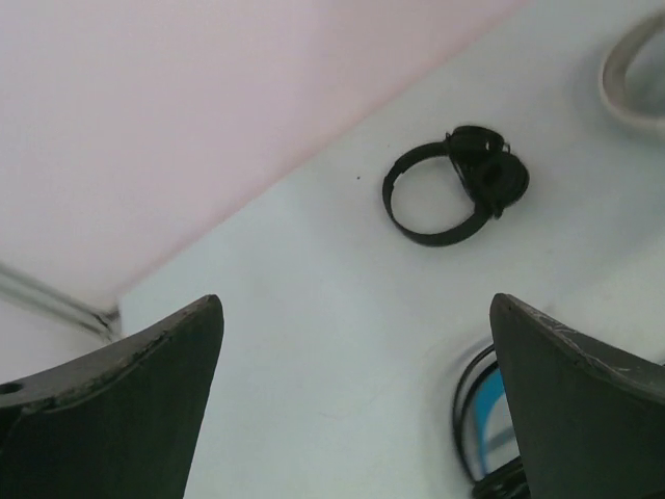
Out of the point at (0,120) and the point at (295,146), which is closer in?
the point at (0,120)
Distance between the point at (295,146) and the point at (657,216) please
50.4 cm
Work out how far the point at (462,279) is from the camera's viewpoint.
51.1 cm
